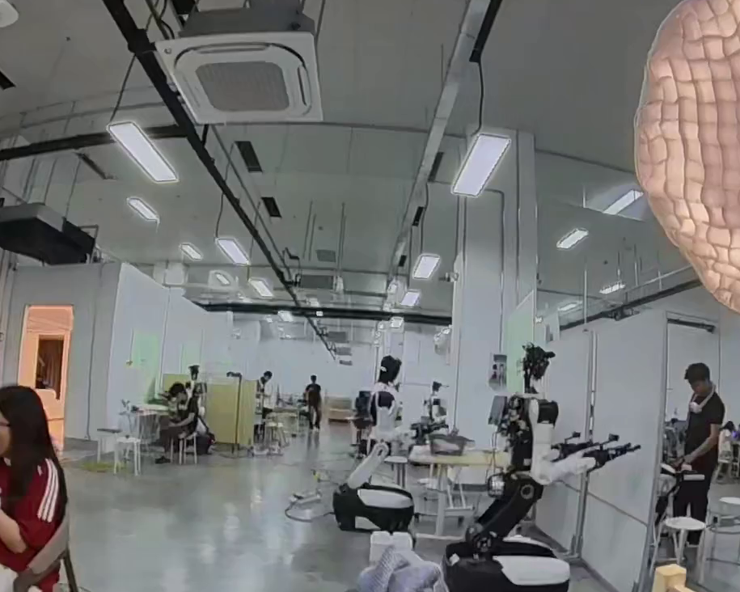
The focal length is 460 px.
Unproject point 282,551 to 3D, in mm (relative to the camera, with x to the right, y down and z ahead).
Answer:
(-687, 1886, 3034)

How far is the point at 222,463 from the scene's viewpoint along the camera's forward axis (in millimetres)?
6234

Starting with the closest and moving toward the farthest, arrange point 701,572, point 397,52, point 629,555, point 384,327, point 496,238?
1. point 629,555
2. point 701,572
3. point 397,52
4. point 496,238
5. point 384,327

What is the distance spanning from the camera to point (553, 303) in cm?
772.6

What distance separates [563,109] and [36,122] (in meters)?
7.494

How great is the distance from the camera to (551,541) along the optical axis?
324.8 cm

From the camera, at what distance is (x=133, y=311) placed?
652.6 centimetres

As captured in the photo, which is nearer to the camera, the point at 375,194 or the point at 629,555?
the point at 629,555

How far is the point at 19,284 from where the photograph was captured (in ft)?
21.030

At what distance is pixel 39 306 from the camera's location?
631.1 centimetres

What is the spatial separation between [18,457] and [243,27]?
2.684m

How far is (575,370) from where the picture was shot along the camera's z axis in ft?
11.036

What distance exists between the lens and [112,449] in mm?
5534

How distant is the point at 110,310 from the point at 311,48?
5371 mm

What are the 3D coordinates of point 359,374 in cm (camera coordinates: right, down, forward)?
(-17.9, 129.2, 758.3)

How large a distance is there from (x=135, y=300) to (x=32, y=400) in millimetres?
5888

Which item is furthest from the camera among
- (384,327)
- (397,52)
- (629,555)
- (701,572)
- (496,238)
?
(384,327)

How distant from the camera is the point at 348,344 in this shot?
25.345 feet

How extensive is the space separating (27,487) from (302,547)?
249.8cm

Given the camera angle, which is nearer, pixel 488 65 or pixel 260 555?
pixel 260 555

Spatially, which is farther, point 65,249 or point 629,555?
point 65,249

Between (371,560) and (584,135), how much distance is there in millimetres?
6084

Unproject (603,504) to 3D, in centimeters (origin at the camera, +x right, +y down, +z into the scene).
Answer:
(158.1, 134.2, 258.9)
